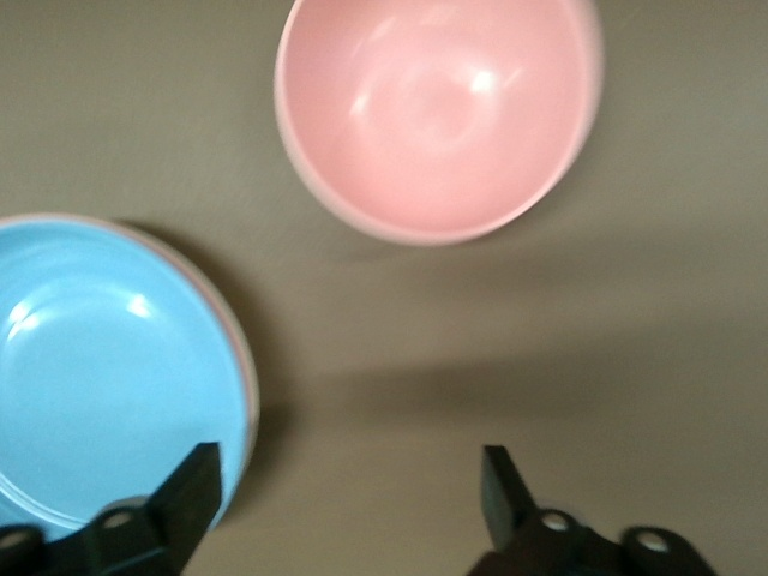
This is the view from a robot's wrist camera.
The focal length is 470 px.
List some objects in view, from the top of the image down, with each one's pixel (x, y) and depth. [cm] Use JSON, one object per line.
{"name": "pink bowl", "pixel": [412, 121], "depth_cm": 24.2}
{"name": "blue bowl", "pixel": [119, 358], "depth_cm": 27.5}

